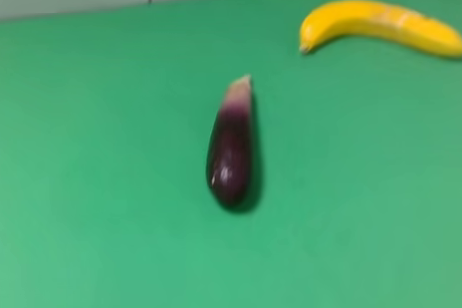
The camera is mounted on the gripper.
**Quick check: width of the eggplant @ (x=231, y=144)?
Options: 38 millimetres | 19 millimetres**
38 millimetres

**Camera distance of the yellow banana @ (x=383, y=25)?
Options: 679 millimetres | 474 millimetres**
679 millimetres

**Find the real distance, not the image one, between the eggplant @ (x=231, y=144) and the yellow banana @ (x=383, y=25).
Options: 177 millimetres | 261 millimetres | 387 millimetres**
261 millimetres

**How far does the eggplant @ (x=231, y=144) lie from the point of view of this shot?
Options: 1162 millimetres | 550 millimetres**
550 millimetres

